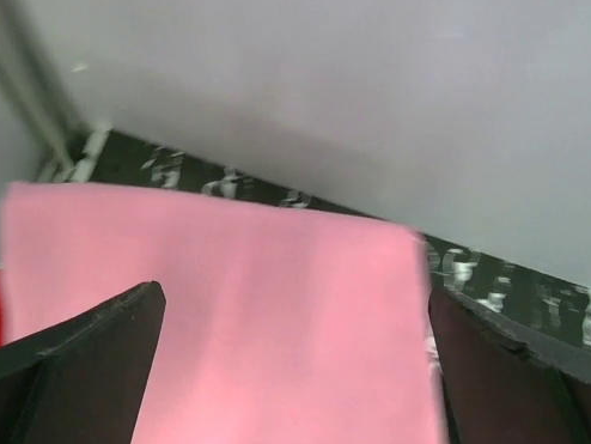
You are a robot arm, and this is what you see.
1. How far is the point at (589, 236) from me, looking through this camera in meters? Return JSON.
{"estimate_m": 0.366}
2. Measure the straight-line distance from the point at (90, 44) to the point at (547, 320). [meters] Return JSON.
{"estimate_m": 0.451}
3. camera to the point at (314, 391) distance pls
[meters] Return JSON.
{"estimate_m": 0.253}
